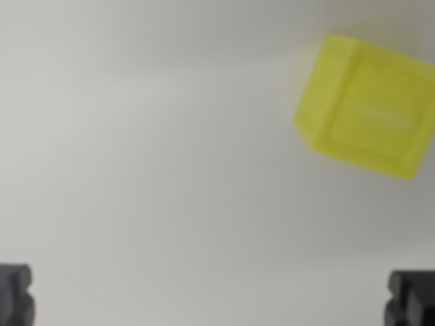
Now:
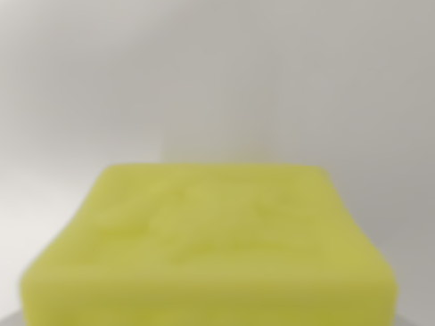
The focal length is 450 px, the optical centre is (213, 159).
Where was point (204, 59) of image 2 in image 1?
[383, 1]
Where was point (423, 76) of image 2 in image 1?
out of view
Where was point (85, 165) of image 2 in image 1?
[304, 36]
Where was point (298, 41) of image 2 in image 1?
[428, 7]
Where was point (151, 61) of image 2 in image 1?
out of view
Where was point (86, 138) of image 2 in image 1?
[311, 22]
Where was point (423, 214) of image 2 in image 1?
out of view
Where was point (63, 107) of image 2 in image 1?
[308, 3]
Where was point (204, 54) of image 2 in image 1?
out of view
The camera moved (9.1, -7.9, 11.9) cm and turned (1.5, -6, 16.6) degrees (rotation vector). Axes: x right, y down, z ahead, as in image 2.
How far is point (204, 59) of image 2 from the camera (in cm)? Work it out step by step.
Match in image 1: (383, 1)
Lens distortion: small
Without the rotation = (383, 1) rotated by (-1.5, 6, -16.6) degrees = (383, -42)
Parallax in x = 383 - 204 = 179 px
Pixels from centre = 383 - 213 = 170 px
Depth = (focal length · move right - pixels from centre · move ahead) / parallax = (450 · 9.1 - 170 · 11.9) / 179 = (4095 - 2023) / 179 = 2072 / 179 = 11.6 cm
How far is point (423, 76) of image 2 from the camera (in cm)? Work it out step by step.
Match in image 1: out of view, so can't triangulate
Estimated depth ≈ 11.9 cm
